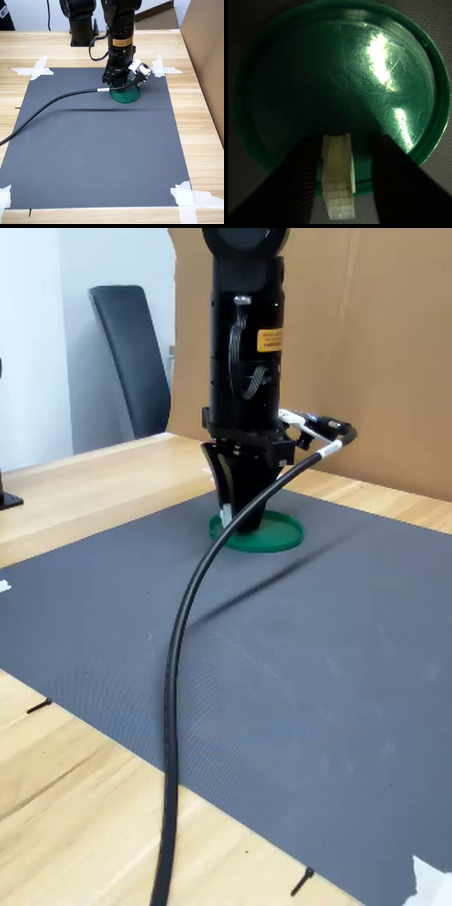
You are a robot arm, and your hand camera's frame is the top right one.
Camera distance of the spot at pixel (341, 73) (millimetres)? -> 124 mm
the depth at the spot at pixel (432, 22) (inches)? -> 4.8 in
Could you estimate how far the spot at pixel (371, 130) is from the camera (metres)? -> 0.135 m
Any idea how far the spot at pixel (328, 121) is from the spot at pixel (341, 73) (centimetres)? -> 2.3 cm
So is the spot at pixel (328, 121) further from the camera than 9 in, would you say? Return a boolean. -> False
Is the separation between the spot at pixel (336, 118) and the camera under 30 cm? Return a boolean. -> True
